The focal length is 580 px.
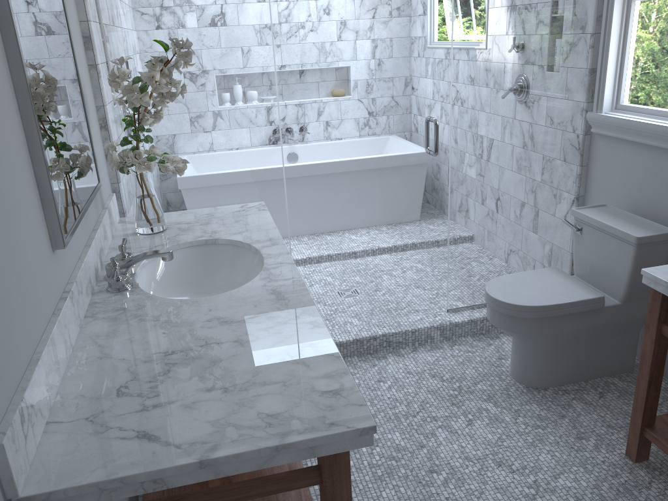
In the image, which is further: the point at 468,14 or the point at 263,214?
the point at 468,14

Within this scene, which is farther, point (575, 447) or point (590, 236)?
point (590, 236)

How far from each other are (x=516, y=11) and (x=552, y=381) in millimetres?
4395

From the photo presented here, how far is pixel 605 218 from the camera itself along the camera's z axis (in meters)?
2.61

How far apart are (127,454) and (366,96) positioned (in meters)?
5.98

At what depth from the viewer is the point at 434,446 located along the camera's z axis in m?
2.31

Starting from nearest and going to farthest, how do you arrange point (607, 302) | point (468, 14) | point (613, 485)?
point (613, 485), point (607, 302), point (468, 14)

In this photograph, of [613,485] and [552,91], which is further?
[552,91]

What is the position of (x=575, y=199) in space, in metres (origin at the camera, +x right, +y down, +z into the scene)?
(1.29, -0.27, 3.08)

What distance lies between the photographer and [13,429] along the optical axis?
968 millimetres

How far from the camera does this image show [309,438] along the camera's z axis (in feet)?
3.47

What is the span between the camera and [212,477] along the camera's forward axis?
40.9 inches

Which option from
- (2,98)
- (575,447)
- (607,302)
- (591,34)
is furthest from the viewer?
(591,34)

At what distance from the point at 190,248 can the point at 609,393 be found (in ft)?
6.30

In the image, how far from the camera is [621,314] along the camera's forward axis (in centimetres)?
253

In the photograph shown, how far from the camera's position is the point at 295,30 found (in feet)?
21.5

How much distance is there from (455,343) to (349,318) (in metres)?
1.72

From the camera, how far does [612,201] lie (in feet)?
9.40

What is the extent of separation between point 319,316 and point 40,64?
95 centimetres

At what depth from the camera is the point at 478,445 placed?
2.30 m

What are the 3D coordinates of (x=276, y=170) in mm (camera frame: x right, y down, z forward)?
(-564, -780, 5649)

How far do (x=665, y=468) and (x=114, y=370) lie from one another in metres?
1.98

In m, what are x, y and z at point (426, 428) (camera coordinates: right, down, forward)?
(0.39, 0.74, 2.42)
